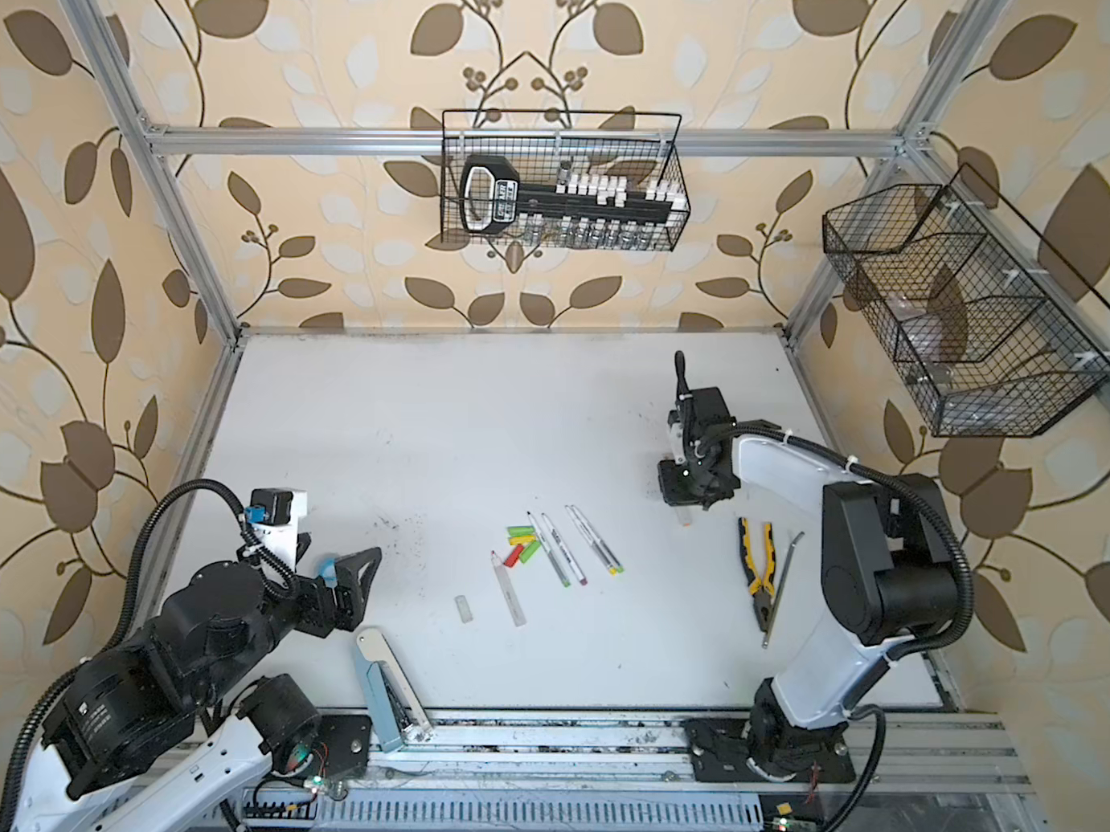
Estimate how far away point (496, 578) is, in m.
0.91
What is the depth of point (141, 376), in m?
0.98
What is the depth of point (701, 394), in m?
0.81
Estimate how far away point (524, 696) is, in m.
0.80
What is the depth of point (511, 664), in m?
0.83
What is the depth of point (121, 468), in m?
0.92
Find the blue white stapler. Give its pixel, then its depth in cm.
(399, 719), 75.5 cm
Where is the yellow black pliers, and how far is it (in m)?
(764, 588), 0.867 m
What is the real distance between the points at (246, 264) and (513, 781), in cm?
98.6
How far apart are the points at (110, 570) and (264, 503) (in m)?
0.53
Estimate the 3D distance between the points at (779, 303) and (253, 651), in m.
1.16
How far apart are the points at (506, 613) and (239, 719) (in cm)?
37.6
